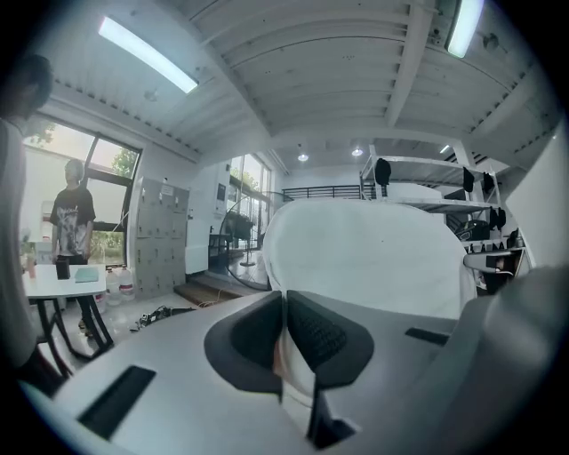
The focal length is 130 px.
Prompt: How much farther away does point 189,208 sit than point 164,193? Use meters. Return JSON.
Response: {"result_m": 0.57}

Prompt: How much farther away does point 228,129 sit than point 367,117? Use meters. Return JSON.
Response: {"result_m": 0.47}

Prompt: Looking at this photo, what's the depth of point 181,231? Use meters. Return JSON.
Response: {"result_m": 2.20}

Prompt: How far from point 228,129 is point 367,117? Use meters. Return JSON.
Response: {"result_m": 2.41}

